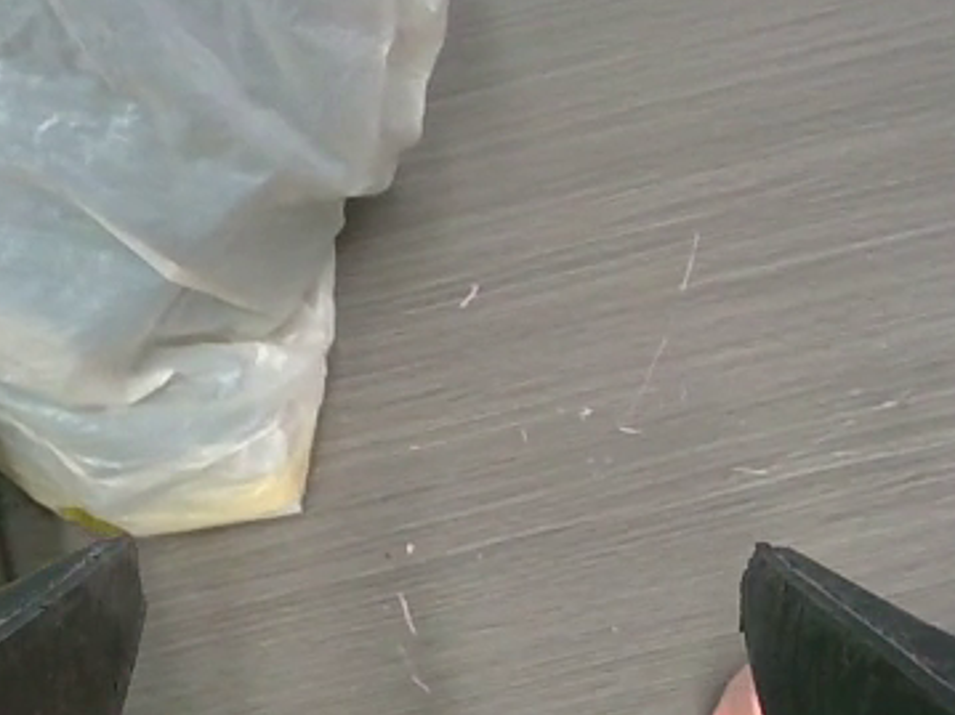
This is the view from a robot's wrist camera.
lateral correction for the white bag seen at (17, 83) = left
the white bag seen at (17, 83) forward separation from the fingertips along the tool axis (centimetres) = 16.4
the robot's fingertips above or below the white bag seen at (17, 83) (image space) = below
